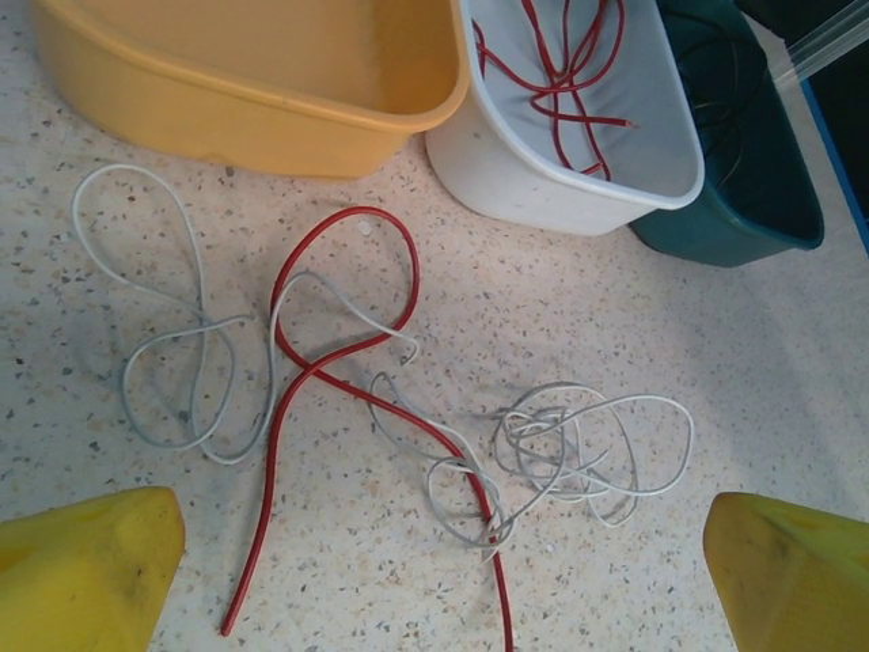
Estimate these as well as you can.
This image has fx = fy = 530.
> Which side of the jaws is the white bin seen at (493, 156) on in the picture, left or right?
right
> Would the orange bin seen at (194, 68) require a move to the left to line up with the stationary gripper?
no
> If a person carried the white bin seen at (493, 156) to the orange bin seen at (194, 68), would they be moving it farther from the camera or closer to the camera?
closer
